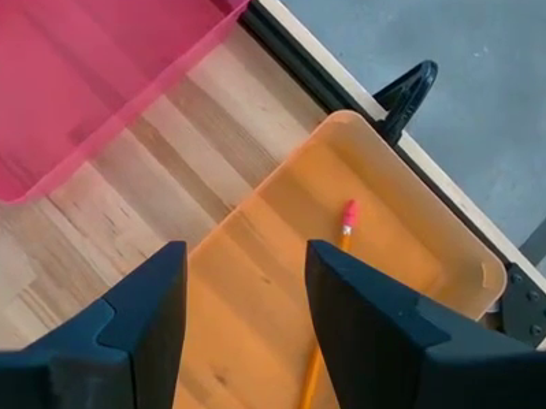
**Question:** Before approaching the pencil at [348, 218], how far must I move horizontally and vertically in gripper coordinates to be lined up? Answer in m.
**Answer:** 0.109 m to the right and 0.108 m down.

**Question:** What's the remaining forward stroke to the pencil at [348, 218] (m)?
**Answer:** Around 0.255 m.

